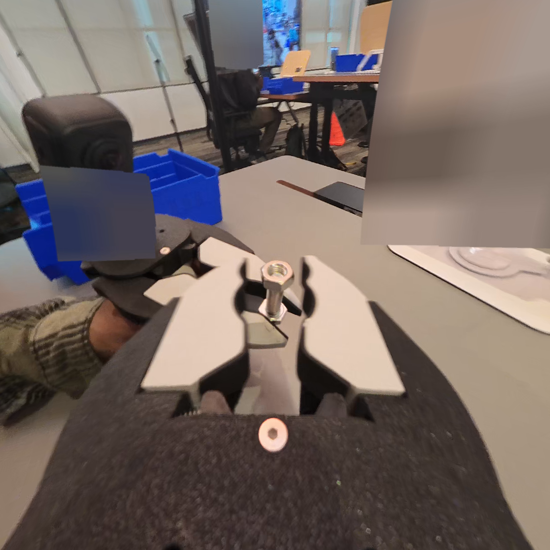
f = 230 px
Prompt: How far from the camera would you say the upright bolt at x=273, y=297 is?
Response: approximately 13.3 centimeters

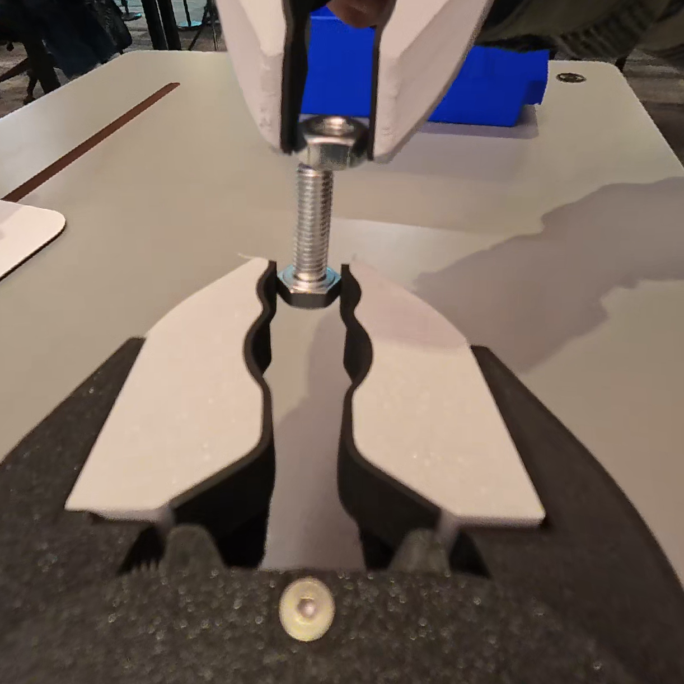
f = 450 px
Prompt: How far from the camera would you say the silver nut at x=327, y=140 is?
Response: approximately 9.8 centimeters

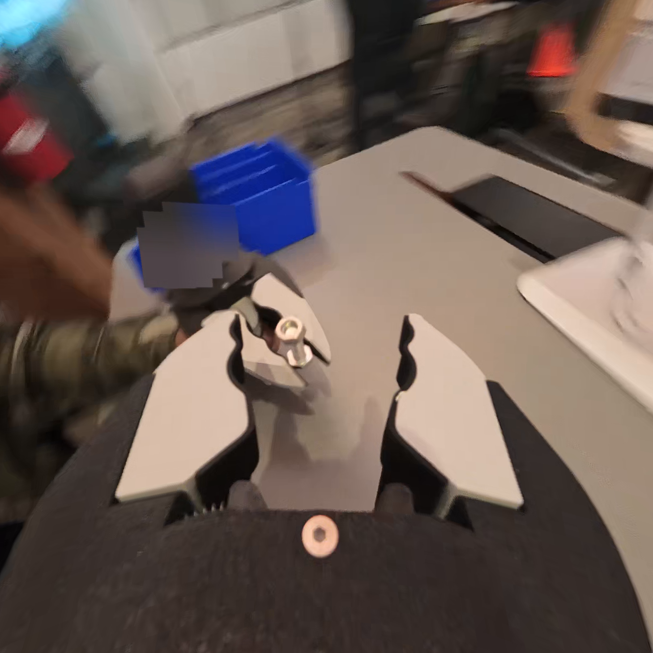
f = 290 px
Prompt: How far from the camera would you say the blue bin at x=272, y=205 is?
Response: approximately 43.2 centimeters

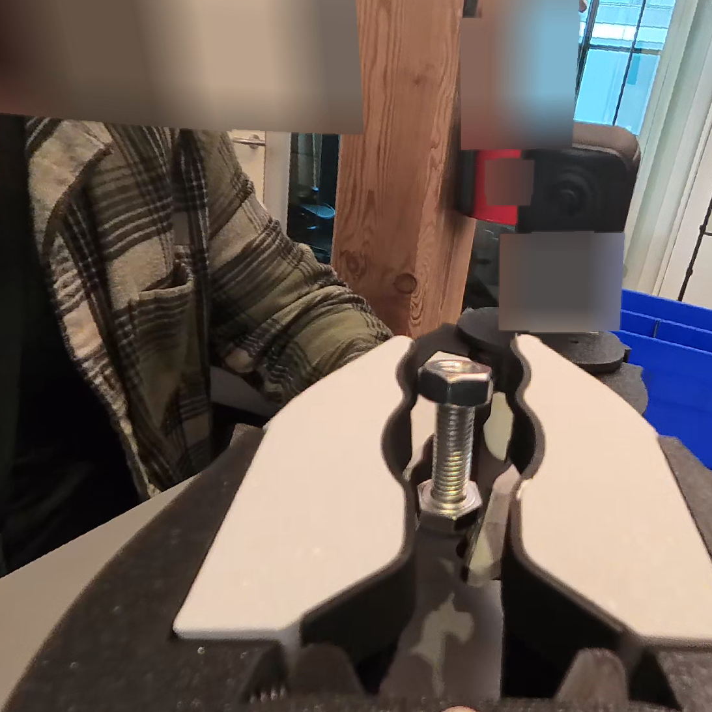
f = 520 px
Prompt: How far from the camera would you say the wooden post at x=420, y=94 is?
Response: approximately 73.5 centimeters

